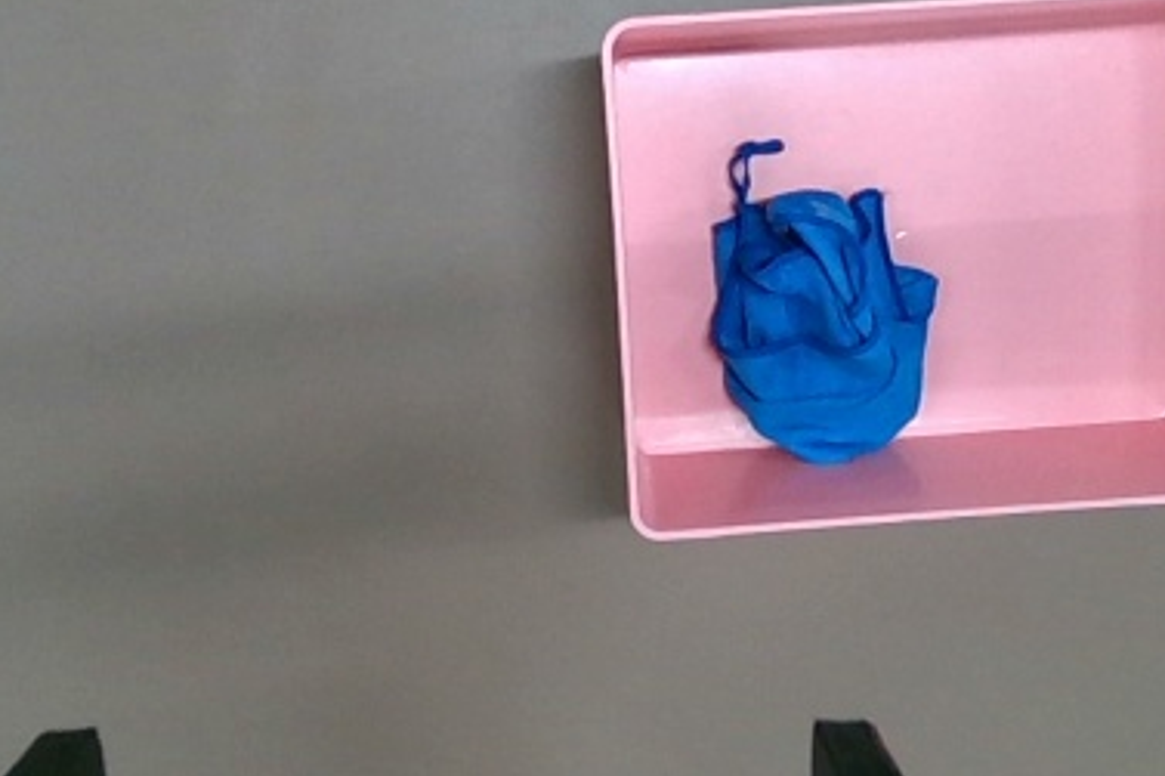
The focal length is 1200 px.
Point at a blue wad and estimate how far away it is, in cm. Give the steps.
Location: (817, 338)
Edge pixels: (797, 458), (834, 195)
Size in the image = √((834 − 797)² + (458 − 195)²) = 266 px
True size ≈ 13.8 cm
Depth = focal length × true size ÷ size in the image = 1200 × 13.8 ÷ 266 = 62.3 cm
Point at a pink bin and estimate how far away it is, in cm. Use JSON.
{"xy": [965, 493], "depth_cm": 58.9}
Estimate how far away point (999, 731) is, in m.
0.688
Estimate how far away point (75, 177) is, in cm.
63.0
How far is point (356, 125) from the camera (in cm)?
62.5
